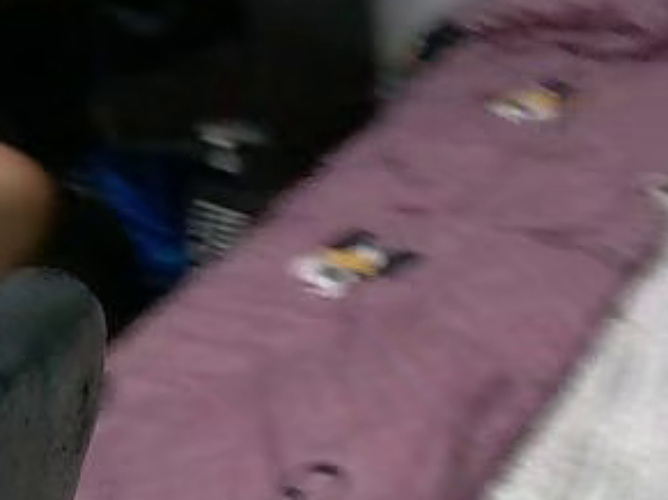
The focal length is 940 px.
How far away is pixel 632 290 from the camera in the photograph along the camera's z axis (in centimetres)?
84.3

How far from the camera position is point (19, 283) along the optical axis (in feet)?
0.30

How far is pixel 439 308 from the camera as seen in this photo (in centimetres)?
82.7

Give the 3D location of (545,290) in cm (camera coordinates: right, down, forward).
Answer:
(18.7, 3.6, 82.9)

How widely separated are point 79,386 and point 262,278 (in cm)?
85.7

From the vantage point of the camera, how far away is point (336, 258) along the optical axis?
0.96 meters

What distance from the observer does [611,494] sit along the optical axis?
61.4 centimetres

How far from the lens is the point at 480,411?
26.71 inches

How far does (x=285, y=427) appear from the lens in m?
0.70

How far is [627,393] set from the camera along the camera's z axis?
0.71 m

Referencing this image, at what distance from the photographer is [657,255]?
89.0 cm

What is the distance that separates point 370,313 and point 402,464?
233 mm

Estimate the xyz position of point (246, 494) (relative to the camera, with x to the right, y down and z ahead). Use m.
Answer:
(-0.061, 0.168, 0.636)

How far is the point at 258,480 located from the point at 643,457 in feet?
0.88

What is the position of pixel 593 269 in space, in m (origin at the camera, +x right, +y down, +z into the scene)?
(0.237, 0.018, 0.853)

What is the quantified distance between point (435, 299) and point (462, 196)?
0.721 feet
